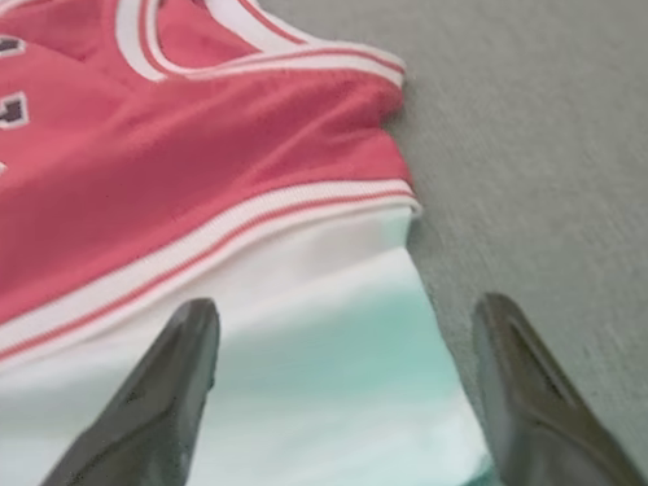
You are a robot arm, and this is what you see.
Depth-wise, of the surface at 201,0 and the surface at 88,477, the nearer is the surface at 88,477.
Depth-wise, of the surface at 614,35 and the surface at 375,263, the nearer is the surface at 375,263.
Depth-wise, of the surface at 332,355 and the surface at 126,88, the nearer is the surface at 332,355.
The estimated distance from the surface at 184,187 to the surface at 126,88 is 5.7 cm.
The surface at 184,187 appears at a camera distance of 20.4 cm.
